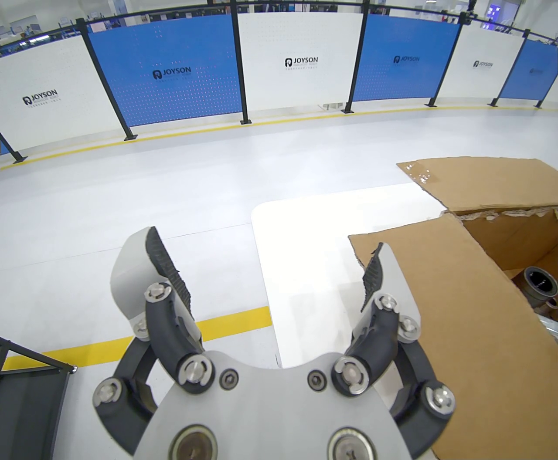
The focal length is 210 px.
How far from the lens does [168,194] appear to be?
1.674 meters

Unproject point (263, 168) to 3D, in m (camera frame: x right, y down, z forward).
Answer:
(-0.060, -0.595, 1.895)

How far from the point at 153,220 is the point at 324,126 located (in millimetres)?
2185

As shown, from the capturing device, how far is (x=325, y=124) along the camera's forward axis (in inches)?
100.12

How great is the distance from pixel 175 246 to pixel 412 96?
374.0 centimetres

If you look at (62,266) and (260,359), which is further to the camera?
(62,266)

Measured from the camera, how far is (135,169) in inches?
76.94

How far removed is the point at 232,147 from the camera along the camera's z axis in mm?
2188

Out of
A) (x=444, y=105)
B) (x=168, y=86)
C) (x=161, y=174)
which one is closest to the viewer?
(x=161, y=174)

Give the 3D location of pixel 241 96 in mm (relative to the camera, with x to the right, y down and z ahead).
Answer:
(-340, -1650, 2449)

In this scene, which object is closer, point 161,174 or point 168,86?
point 161,174

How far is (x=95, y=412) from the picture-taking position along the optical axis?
736mm

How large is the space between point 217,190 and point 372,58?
2597 mm

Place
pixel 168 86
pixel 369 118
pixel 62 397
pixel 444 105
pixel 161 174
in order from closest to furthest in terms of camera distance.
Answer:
pixel 62 397
pixel 161 174
pixel 168 86
pixel 369 118
pixel 444 105

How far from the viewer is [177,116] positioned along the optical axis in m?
2.433

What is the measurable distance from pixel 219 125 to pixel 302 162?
1.349 meters

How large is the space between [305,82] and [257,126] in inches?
31.03

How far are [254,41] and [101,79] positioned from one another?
1648 mm

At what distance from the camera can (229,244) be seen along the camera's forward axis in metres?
1.310

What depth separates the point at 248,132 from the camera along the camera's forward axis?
96.10 inches

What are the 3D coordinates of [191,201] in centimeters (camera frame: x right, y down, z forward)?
(-60.4, -25.0, 159.9)

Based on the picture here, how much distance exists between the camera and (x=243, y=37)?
2072mm

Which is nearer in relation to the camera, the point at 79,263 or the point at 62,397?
the point at 62,397
